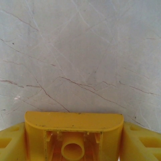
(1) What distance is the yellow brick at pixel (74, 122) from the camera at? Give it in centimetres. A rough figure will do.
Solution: 7 cm
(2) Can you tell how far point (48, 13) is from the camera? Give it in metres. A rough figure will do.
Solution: 0.08 m
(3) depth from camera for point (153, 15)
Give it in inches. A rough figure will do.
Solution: 3 in
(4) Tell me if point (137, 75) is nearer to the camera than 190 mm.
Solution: yes
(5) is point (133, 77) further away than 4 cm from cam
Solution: yes
